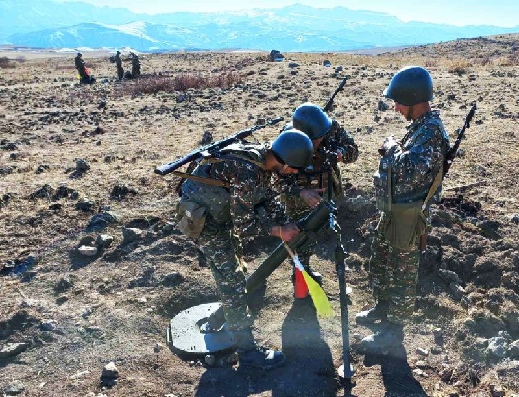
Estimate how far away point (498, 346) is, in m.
3.46
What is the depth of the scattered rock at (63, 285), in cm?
466.4
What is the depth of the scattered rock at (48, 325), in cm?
407.4
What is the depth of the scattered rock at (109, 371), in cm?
353.3
